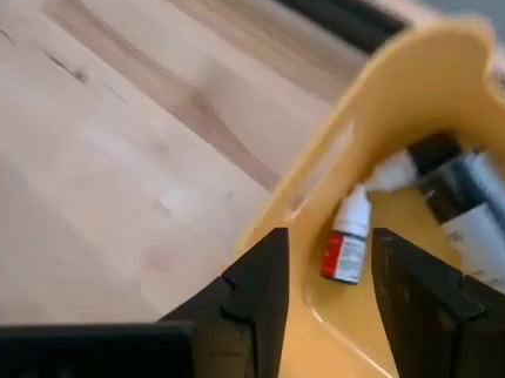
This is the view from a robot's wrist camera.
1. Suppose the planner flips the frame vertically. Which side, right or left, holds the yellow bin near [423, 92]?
right
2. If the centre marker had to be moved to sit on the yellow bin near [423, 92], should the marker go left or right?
right
